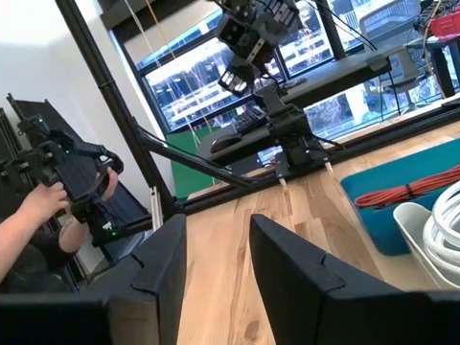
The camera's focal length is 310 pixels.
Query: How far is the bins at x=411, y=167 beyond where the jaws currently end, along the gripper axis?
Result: 0.309 m
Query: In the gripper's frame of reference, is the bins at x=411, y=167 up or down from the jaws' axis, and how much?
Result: Down 0.087 m
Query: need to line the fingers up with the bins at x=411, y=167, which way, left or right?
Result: Right
